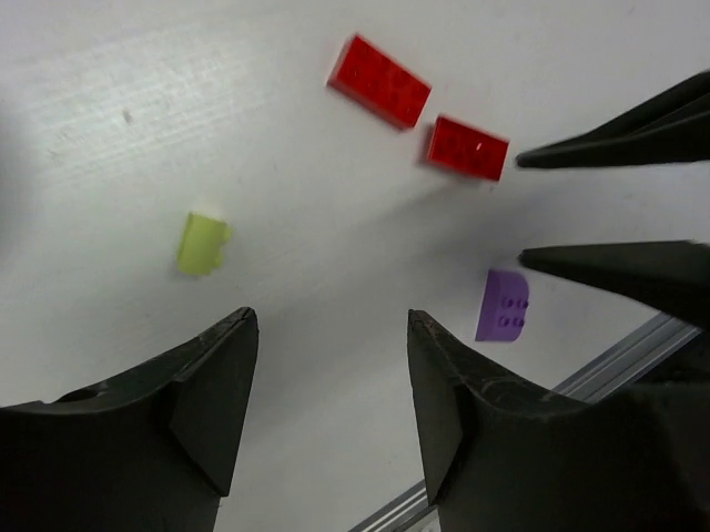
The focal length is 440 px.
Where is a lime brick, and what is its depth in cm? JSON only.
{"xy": [203, 244], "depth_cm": 23.5}
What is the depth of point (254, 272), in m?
0.293
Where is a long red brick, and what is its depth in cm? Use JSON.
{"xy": [379, 81], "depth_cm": 28.0}
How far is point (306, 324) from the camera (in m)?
0.313
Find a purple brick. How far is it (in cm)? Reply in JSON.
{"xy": [503, 305], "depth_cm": 35.7}
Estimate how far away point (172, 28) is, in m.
0.250
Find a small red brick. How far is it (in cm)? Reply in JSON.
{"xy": [468, 147], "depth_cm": 31.5}
